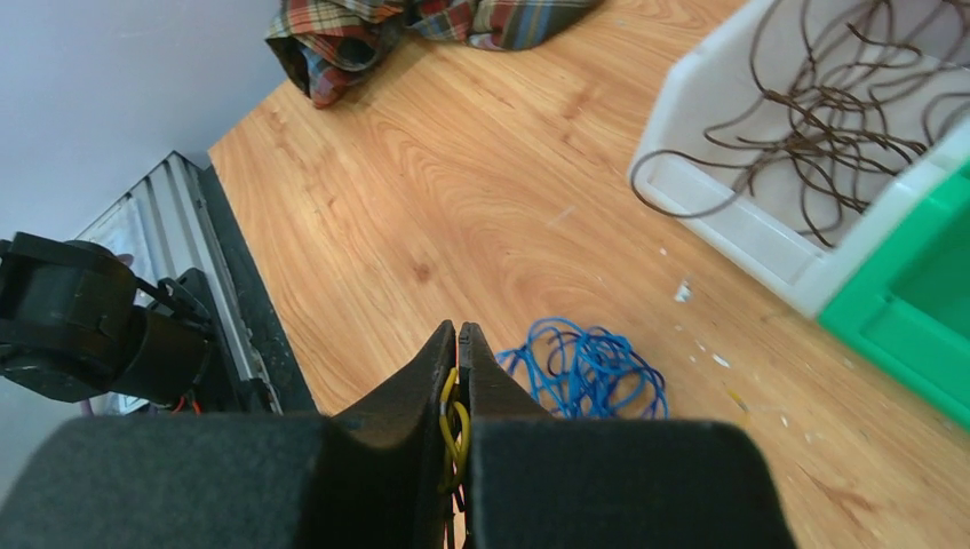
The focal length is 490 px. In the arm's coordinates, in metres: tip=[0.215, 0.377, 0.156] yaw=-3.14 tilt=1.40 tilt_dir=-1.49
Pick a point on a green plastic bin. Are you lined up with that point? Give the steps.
Green plastic bin: at (897, 313)
Spot straight below the gripper: (571, 430)
Offset right in the picture ≈ 0.143 m
Offset up in the picture ≈ 0.024 m
Picture right, in the arm's axes = (cos(yaw), sin(yaw)) = (cos(-3.14), sin(-3.14)) = (-1.000, -0.002)
Picture up, in the arm's axes = (-sin(yaw), cos(yaw)) = (0.002, -1.000)
Move = offset right × picture right + offset up × picture up = 0.143 × (-1.000, -0.002) + 0.024 × (0.002, -1.000) = (-0.143, -0.024) m
Target = tip + move = (0.215, 0.377) + (-0.143, -0.024) = (0.072, 0.353) m
Distance to move = √((-0.143)² + (-0.024)²) = 0.145 m
Lined up (within 0.02 m)? 0.145 ≥ 0.02, so no
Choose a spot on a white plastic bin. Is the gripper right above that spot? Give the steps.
White plastic bin: at (708, 92)
Spot straight below the gripper: (571, 430)
Offset right in the picture ≈ 0.100 m
Offset up in the picture ≈ 0.149 m
Picture right, in the arm's axes = (cos(yaw), sin(yaw)) = (cos(-3.14), sin(-3.14)) = (-1.000, -0.002)
Picture up, in the arm's axes = (-sin(yaw), cos(yaw)) = (0.002, -1.000)
Move = offset right × picture right + offset up × picture up = 0.100 × (-1.000, -0.002) + 0.149 × (0.002, -1.000) = (-0.100, -0.149) m
Target = tip + move = (0.215, 0.377) + (-0.100, -0.149) = (0.115, 0.228) m
Distance to move = √((-0.100)² + (-0.149)²) = 0.179 m
Lined up (within 0.02 m)? 0.179 ≥ 0.02, so no
